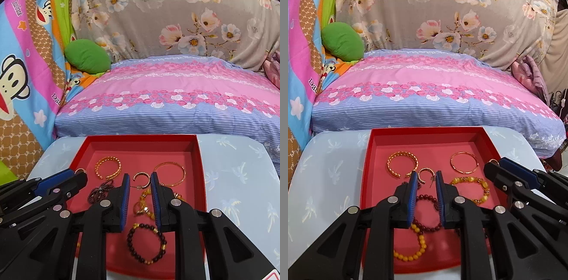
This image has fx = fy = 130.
(1) Q: distance between the gold cuff at pixel [402, 165] and the spot at pixel [475, 108]?
a) 74.2 cm
b) 16.2 cm
c) 26.9 cm
d) 44.7 cm
Solution: c
(2) Tell me the distance from the viewpoint to the pale blue palm-print cloth at pixel [324, 183].
a) 30.8 cm
b) 49.9 cm
c) 19.0 cm
Solution: c
(3) The pale blue palm-print cloth at pixel [324, 183] and the spot at pixel [457, 214]: distance?
a) 6.6 cm
b) 12.9 cm
c) 25.4 cm
Solution: c
(4) Is the camera closer to the red tray at pixel [364, 172] than to the gold cuff at pixel [402, 165]?
a) No
b) Yes
Solution: b
(5) If you stretched a string from the red tray at pixel [364, 172] straight to the spot at pixel [458, 232], how long would it be?
a) 4.5 cm
b) 2.3 cm
c) 8.7 cm
d) 17.2 cm
Solution: d
(6) Out of the spot at pixel [458, 232] and the spot at pixel [531, 151], which is closer in?
a) the spot at pixel [531, 151]
b) the spot at pixel [458, 232]
Solution: b
(7) What's the depth to the spot at pixel [358, 209]?
a) 6.5 cm
b) 11.1 cm
Solution: a
(8) Say how far the spot at pixel [531, 151] is from the spot at pixel [476, 183].
a) 24.8 cm
b) 17.6 cm
Solution: a
